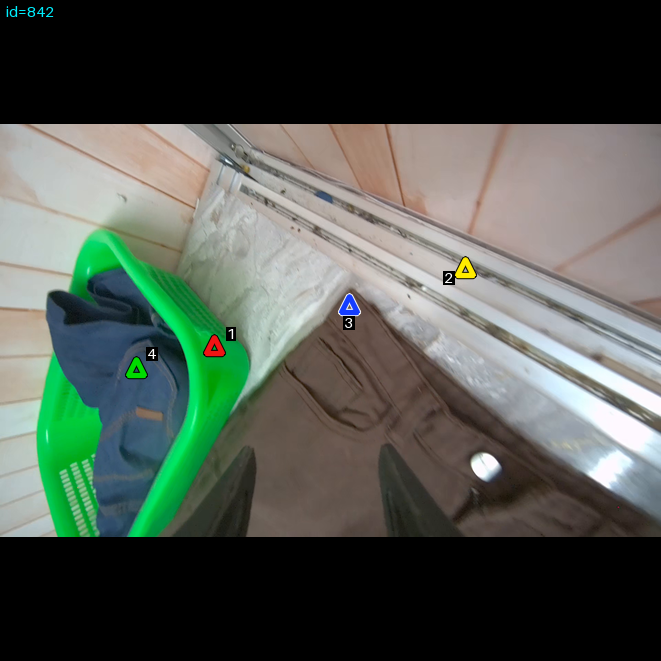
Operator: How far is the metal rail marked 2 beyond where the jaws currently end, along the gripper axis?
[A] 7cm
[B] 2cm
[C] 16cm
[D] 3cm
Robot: [C]
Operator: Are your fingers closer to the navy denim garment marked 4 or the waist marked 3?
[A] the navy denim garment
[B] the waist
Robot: [B]
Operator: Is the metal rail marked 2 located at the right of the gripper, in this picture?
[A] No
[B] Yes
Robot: [B]
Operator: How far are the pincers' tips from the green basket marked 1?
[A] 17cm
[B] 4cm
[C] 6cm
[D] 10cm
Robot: [A]
